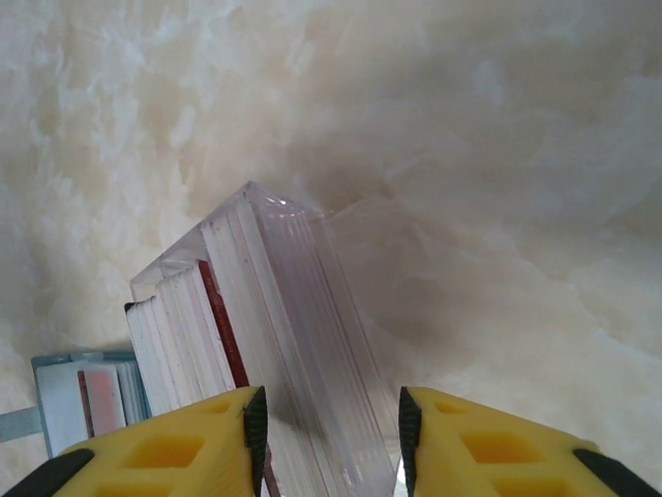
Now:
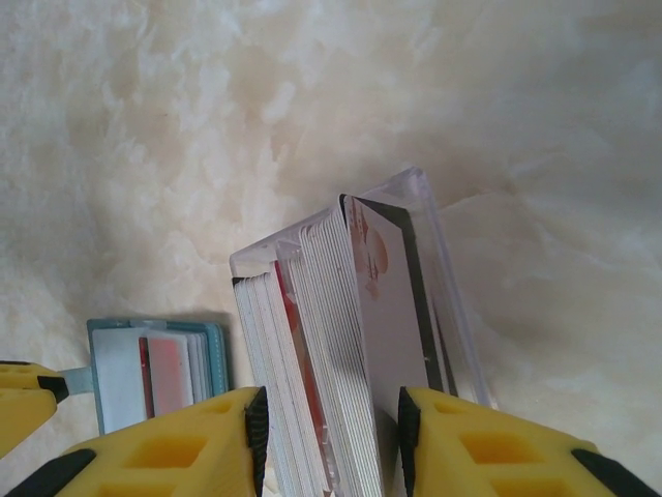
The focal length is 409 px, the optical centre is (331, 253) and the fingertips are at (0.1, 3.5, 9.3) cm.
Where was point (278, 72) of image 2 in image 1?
[180, 98]
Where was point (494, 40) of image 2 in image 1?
[359, 50]
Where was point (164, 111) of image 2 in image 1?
[85, 143]
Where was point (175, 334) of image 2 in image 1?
[107, 365]
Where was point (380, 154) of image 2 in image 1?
[273, 169]
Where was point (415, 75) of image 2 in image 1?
[295, 89]
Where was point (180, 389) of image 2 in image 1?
[115, 420]
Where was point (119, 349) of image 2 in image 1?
[62, 385]
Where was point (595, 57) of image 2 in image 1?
[445, 59]
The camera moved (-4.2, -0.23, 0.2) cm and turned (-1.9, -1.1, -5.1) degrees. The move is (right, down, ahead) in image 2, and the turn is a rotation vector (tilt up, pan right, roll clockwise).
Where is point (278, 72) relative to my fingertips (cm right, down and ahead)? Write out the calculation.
Same point in image 1: (180, 98)
Lens distortion: small
With the camera's turn undone = (180, 98) rotated by (1.9, 1.1, 5.1) degrees = (202, 71)
Parallax in x = 202 - 278 = -76 px
Pixels from centre = 202 - 331 = -129 px
Depth = (focal length * move right - pixels from centre * move ahead) / parallax = (409 * (-4.2) - (-129) * 0.2) / (-76) = (-1717.8 - (-25.8)) / (-76) = -1692 / (-76) = 22.3 cm
Right of the camera = (x - centre x) * depth / focal length = (278 - 331) * 22.3 / 409 = -2.9 cm
Down from the camera = (y - centre y) * depth / focal length = (72 - 253) * 22.3 / 409 = -9.9 cm
Offset = (right, down, depth) - fingertips = (-2.9, -9.9, 22.3) - (0.1, 3.5, 9.3) = (-3.0, -13.4, 13.0) cm
Would closing now pinch that exact spot? no
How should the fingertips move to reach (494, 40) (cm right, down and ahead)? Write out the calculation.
Same point in image 1: (359, 50)
Lens distortion: small
With the camera's turn undone = (359, 50) rotated by (1.9, 1.1, 5.1) degrees = (386, 36)
Parallax in x = 386 - 494 = -108 px
Pixels from centre = 386 - 331 = 55 px
Depth = (focal length * move right - pixels from centre * move ahead) / parallax = (409 * (-4.2) - 55 * 0.2) / (-108) = (-1717.8 - 11) / (-108) = -1728.8 / (-108) = 16.0 cm
Right of the camera = (x - centre x) * depth / focal length = (494 - 331) * 16.0 / 409 = 6.4 cm
Down from the camera = (y - centre y) * depth / focal length = (40 - 253) * 16.0 / 409 = -8.3 cm
Offset = (right, down, depth) - fingertips = (6.4, -8.3, 16.0) - (0.1, 3.5, 9.3) = (6.3, -11.8, 6.7) cm
Would closing now pinch that exact spot? no
